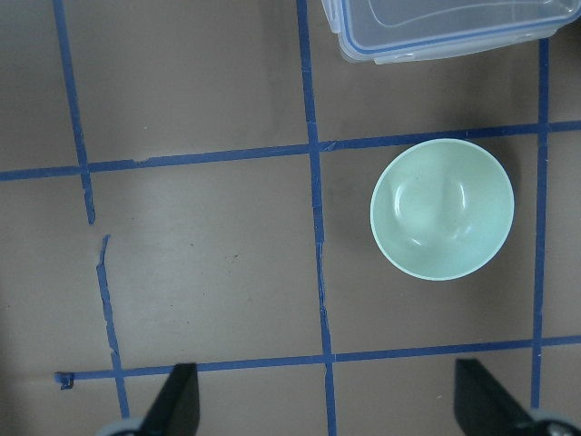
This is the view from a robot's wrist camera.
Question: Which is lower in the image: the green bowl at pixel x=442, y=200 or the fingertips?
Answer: the fingertips

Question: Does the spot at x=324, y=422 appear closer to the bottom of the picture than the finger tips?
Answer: yes

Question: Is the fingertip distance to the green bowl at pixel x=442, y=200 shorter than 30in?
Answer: yes

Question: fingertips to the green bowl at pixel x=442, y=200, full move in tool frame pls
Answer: right 5.7in / up 1.7in / forward 11.5in

